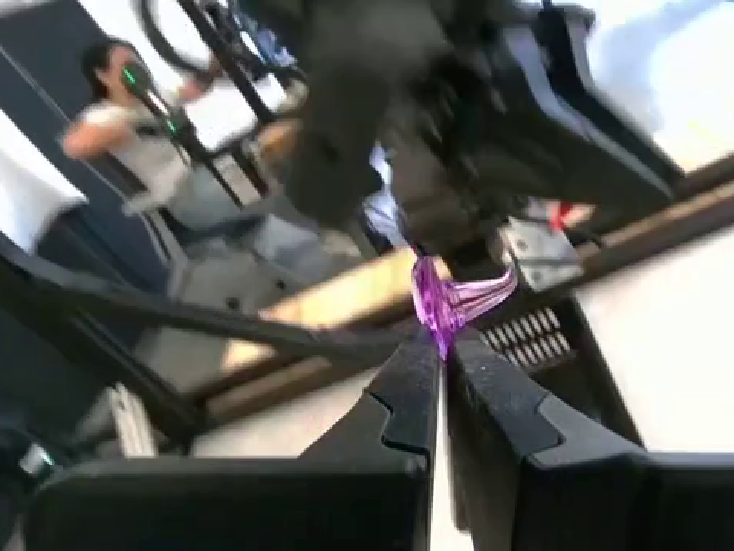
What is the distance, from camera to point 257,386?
559 mm

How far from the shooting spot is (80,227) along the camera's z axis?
2681 millimetres

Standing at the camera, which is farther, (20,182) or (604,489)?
(20,182)

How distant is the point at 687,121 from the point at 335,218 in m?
0.557

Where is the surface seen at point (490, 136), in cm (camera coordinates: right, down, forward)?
(4.4, -4.9, 17.3)

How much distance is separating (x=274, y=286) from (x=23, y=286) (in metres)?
2.071

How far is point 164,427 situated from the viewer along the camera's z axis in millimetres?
545

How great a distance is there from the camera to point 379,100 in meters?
0.127

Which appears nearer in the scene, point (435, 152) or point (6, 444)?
point (435, 152)

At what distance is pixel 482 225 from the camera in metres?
0.402

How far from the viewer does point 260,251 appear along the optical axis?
2645 mm

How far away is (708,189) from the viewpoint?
0.431 meters

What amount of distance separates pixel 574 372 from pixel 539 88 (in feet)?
0.877

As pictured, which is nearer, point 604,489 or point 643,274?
point 604,489

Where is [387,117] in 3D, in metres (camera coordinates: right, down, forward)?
(0.006, -0.041, 0.129)

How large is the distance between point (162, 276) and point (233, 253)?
1.417ft

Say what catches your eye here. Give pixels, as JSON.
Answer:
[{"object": "person", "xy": [124, 100]}, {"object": "small purple trinket", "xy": [451, 299]}]

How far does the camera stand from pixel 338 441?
6.2 cm
